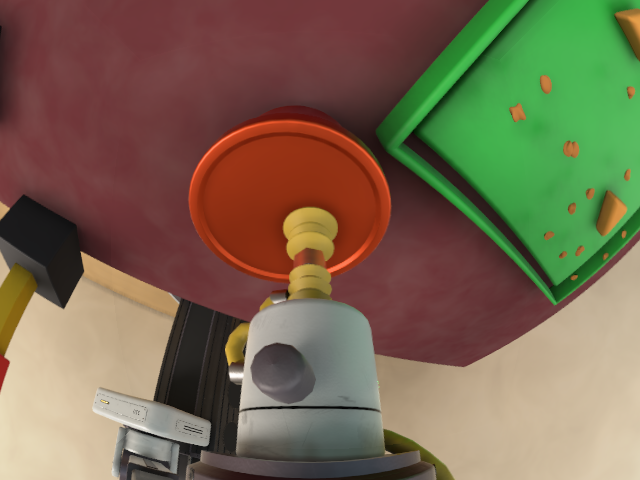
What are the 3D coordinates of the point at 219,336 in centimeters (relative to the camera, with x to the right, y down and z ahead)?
(-36.5, 35.0, 87.7)

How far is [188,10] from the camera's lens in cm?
9.2

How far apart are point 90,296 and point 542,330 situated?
287.2cm

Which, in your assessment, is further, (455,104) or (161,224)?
(161,224)

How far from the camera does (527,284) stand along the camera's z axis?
27.5 cm

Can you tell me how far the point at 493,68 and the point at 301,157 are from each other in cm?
12.1

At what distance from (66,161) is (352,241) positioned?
0.237m

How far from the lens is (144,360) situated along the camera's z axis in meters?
1.386

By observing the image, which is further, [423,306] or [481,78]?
[423,306]

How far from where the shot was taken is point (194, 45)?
108 millimetres

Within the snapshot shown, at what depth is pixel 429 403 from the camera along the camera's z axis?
145.5 centimetres

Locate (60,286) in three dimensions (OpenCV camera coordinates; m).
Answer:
(-0.270, 0.048, 0.180)

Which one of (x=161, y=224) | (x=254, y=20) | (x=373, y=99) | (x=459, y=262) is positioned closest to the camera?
(x=254, y=20)

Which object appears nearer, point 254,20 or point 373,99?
point 254,20

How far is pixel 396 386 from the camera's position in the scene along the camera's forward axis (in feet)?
5.792

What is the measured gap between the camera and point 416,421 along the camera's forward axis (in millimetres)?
1458

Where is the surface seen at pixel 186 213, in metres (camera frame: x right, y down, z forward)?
(-0.104, -0.021, 0.189)

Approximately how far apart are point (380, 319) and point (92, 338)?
1.916 m

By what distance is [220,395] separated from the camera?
71.1 centimetres

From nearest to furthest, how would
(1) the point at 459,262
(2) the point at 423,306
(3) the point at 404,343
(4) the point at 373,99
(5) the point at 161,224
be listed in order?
(4) the point at 373,99, (5) the point at 161,224, (1) the point at 459,262, (2) the point at 423,306, (3) the point at 404,343

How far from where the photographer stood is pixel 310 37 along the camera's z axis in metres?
0.111

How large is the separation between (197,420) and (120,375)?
1.181 metres

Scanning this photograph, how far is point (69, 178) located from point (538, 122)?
36.5cm
